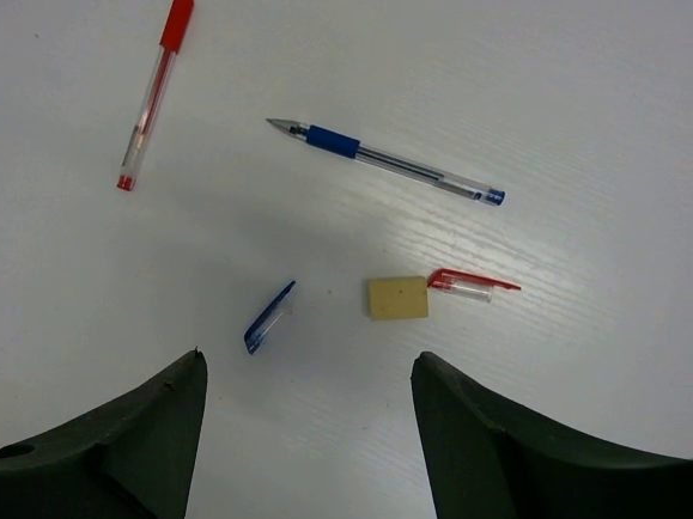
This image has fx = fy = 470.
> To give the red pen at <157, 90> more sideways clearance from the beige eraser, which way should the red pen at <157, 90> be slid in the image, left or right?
left
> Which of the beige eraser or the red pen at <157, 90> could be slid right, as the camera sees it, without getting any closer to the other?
the beige eraser
